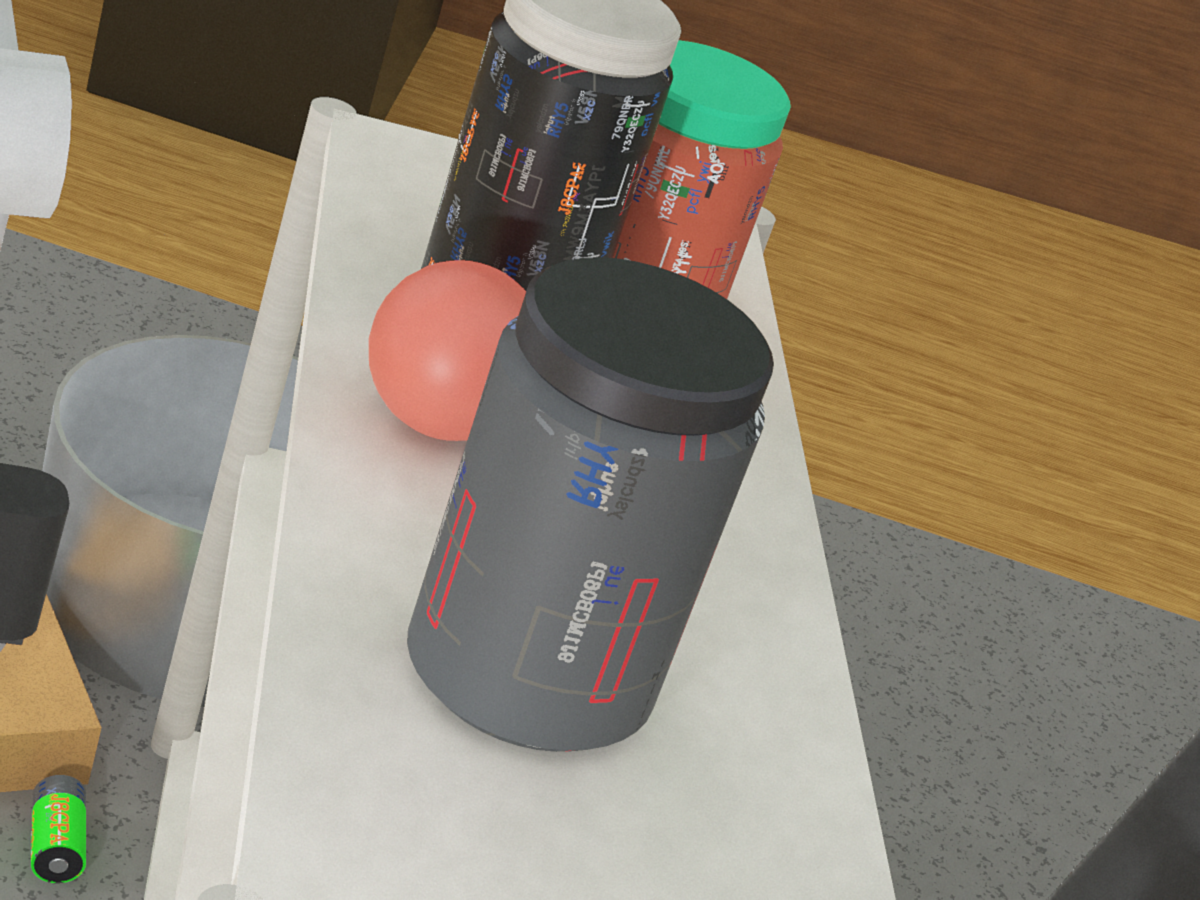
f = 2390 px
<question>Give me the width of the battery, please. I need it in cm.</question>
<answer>2.5</answer>
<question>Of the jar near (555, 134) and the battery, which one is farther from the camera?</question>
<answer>battery</answer>
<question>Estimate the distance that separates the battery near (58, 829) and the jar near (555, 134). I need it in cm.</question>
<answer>48.2</answer>
